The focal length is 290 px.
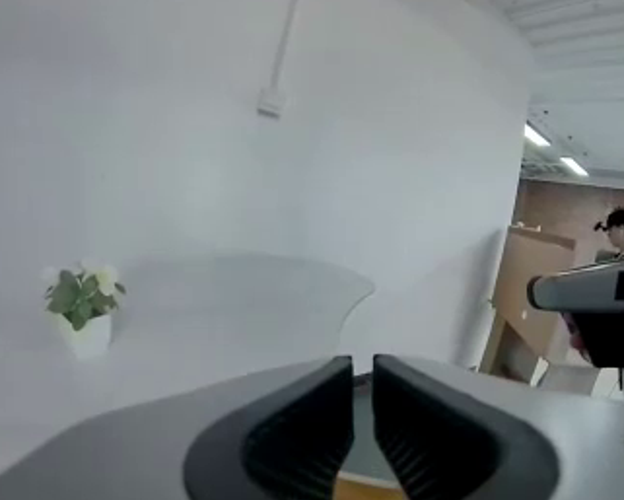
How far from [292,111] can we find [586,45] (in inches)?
98.43

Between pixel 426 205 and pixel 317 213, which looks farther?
pixel 426 205

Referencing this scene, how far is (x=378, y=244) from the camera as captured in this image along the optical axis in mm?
1431

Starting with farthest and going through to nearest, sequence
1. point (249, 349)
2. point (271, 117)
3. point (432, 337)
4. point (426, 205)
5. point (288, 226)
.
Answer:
1. point (432, 337)
2. point (426, 205)
3. point (288, 226)
4. point (271, 117)
5. point (249, 349)

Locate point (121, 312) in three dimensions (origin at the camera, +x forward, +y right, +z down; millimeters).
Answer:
(572, -394, 133)

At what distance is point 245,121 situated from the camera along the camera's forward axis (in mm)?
1016

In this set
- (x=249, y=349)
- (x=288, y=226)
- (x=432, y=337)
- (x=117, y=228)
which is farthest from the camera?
(x=432, y=337)

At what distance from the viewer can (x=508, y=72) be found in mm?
1621

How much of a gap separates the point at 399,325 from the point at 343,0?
1.716 m

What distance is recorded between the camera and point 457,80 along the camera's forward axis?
141.6cm

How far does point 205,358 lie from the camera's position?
0.482 metres

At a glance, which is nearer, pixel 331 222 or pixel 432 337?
pixel 331 222

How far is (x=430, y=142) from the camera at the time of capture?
4.683ft

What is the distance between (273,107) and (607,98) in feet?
11.549

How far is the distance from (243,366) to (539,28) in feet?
9.250

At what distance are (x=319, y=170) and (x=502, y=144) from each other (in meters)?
1.510

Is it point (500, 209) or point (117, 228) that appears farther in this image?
point (500, 209)

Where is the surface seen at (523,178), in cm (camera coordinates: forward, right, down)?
(609.6, 536.5, -176.0)

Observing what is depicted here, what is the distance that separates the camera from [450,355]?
2.009 metres

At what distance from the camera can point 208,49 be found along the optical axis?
887 millimetres

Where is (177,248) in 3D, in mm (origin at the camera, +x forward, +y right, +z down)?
(1033, -479, -1)

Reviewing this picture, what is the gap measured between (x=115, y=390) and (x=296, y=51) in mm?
1184

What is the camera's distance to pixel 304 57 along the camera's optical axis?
1.032 metres
